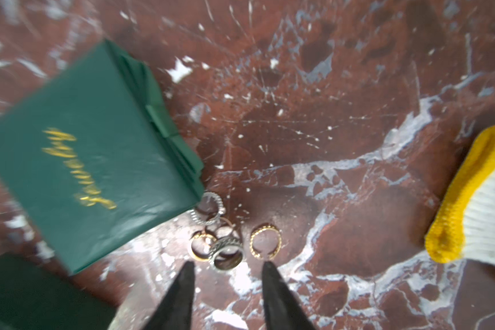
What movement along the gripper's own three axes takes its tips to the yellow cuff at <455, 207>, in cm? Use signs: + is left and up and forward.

-13.0, +1.5, +2.6

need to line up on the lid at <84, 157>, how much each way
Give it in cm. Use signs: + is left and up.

+7.0, +4.7

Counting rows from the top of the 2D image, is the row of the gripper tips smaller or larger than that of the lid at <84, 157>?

larger

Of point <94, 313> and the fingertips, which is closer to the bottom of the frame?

point <94, 313>

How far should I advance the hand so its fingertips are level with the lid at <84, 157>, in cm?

2.1

